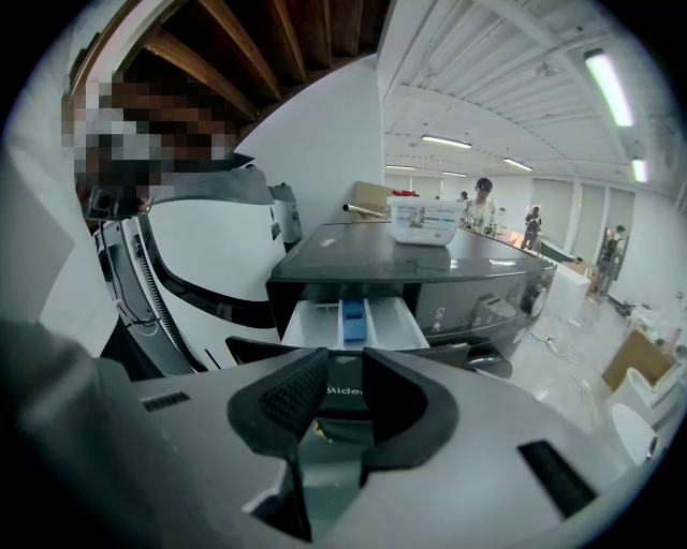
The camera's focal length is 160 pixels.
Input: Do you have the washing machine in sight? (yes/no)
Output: yes
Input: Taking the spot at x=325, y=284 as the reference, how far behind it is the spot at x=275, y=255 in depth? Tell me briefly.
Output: Roughly 307 mm.
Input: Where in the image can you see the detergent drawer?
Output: x=311, y=323
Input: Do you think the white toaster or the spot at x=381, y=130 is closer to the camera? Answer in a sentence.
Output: I can't answer that: there isn't a white toaster in the photo.
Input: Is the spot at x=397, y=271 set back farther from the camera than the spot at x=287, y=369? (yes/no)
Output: yes
